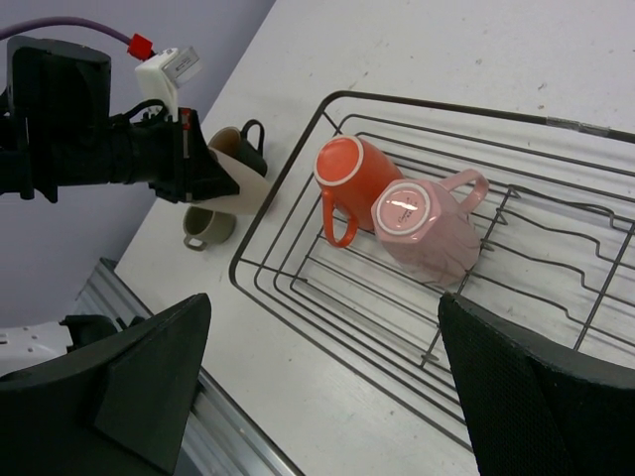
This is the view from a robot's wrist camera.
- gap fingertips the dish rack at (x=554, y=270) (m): 0.31
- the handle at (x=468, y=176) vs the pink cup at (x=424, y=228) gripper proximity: pink cup
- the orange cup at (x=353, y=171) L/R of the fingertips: right
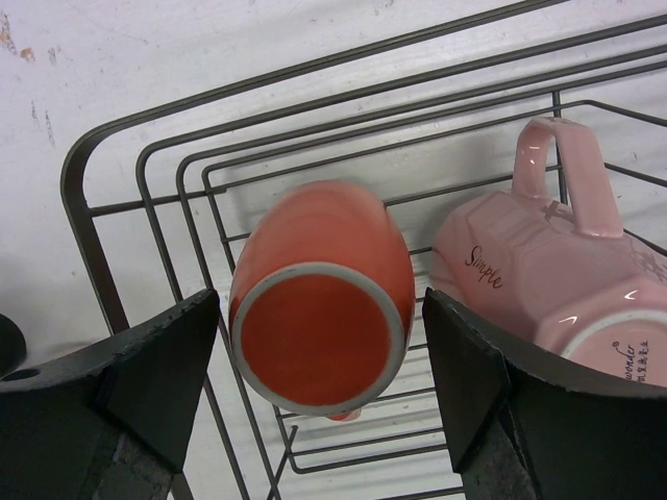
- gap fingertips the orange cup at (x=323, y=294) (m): 0.02
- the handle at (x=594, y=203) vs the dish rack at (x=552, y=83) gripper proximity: handle
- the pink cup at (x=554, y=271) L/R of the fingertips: right
